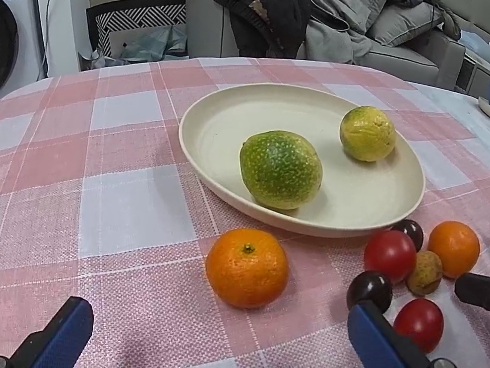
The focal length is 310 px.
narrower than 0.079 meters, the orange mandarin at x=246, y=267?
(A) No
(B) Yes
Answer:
(B)
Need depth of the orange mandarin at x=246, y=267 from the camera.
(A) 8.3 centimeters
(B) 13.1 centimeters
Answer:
(B)
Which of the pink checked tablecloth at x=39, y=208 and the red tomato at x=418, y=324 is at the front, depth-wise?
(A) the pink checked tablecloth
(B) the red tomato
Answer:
(B)
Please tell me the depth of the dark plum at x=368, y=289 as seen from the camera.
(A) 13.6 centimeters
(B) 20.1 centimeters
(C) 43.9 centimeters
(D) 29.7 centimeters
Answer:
(A)
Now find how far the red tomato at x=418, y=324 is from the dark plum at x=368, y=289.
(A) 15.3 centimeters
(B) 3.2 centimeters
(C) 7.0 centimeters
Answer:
(B)
